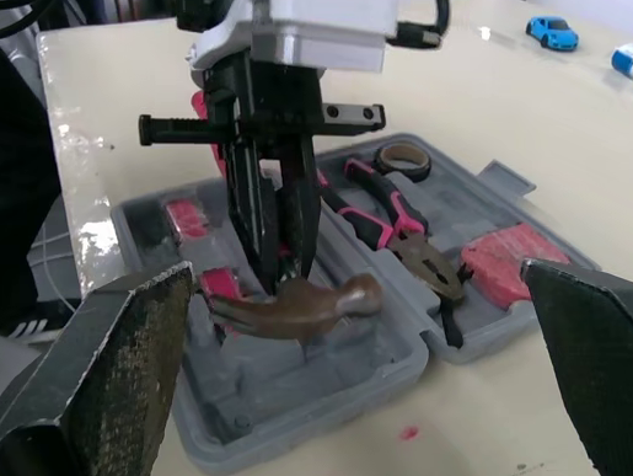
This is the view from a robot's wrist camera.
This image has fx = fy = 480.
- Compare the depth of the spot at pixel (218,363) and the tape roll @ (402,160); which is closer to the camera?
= spot at pixel (218,363)
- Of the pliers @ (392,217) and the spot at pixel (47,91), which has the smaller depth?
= pliers @ (392,217)
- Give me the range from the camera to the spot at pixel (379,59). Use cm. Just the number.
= 16.8
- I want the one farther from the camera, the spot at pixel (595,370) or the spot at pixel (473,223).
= spot at pixel (473,223)
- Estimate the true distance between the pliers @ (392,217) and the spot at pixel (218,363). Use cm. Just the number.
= 14.9
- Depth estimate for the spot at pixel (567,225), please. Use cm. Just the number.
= 32.1
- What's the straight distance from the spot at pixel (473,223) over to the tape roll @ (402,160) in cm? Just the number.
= 8.4
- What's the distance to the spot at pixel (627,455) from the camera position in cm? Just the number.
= 7.0
